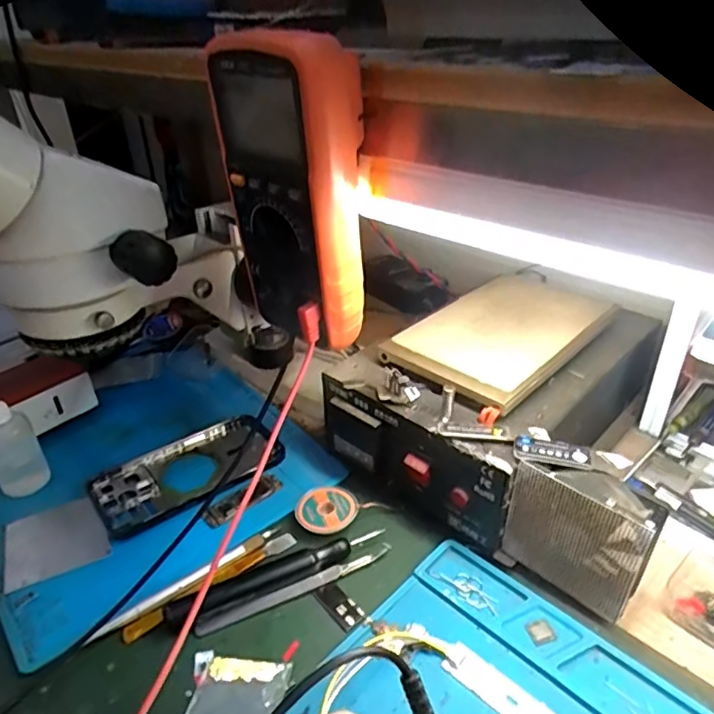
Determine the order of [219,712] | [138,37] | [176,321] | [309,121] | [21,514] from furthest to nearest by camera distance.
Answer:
[176,321]
[138,37]
[21,514]
[219,712]
[309,121]

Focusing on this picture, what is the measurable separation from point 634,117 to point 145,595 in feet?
1.241

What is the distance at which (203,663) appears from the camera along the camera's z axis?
1.081 feet

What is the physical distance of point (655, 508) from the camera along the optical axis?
0.314 metres

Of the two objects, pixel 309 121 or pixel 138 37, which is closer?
pixel 309 121

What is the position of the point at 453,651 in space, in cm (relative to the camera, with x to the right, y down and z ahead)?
(5.6, 17.1, 32.5)

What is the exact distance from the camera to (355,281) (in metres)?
0.346

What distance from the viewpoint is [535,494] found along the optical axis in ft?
1.125

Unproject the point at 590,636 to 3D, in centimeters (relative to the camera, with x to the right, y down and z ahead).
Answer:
(14.0, 16.7, 33.4)

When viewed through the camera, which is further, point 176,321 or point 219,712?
point 176,321

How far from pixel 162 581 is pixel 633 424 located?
0.407 meters

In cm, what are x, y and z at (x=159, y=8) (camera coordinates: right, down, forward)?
(-17.3, -30.5, 48.8)

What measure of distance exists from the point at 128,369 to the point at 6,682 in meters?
0.328

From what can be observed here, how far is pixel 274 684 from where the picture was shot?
0.317 m

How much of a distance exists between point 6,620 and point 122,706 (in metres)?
0.103

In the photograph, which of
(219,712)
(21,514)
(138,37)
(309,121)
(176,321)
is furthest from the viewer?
(176,321)

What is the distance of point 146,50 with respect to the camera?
1.686 feet

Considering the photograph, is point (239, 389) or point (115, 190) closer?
point (115, 190)

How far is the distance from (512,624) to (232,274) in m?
0.330

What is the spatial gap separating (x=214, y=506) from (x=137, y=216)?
217mm

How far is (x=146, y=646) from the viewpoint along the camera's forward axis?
33.9cm

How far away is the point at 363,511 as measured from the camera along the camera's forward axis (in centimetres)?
41.4

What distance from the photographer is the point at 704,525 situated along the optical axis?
0.402m
